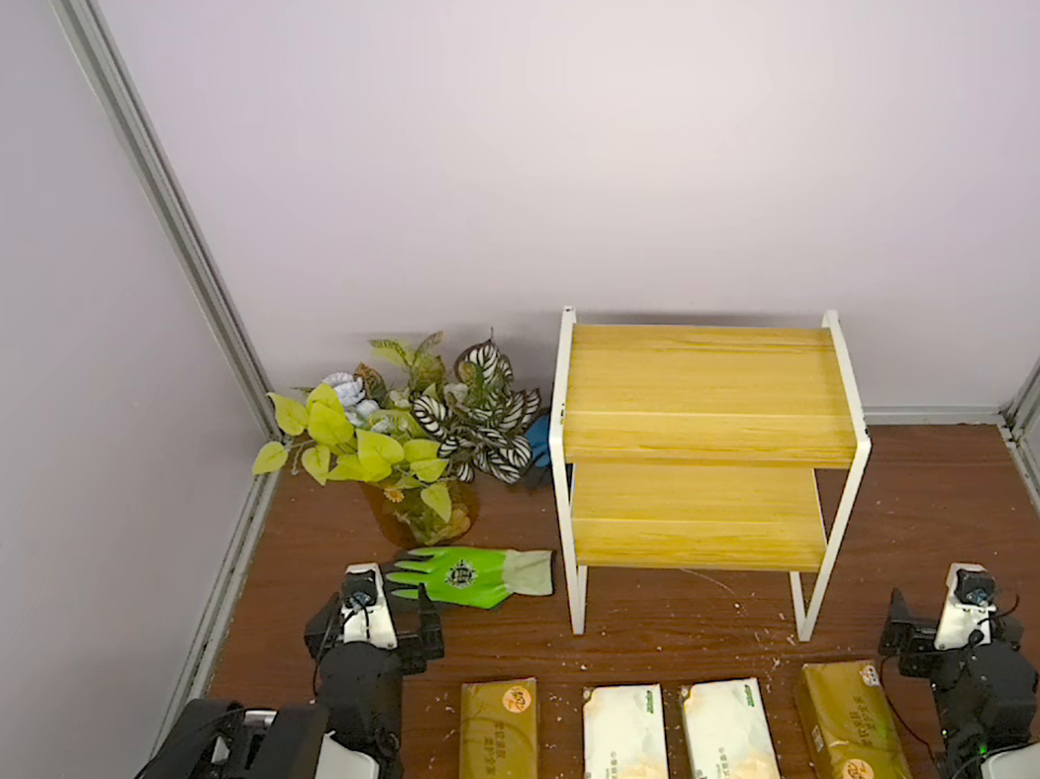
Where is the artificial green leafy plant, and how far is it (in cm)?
(414, 416), 84.5 cm
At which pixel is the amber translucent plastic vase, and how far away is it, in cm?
(410, 512), 102.9 cm
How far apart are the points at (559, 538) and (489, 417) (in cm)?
18.4
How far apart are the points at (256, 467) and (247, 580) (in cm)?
23.8
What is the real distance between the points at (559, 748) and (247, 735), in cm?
42.8
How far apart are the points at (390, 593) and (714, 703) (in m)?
0.43
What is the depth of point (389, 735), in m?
0.76
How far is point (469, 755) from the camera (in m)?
0.83
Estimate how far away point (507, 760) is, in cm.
81.8
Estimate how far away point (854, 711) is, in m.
0.84
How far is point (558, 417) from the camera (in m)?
0.74
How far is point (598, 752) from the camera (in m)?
0.84
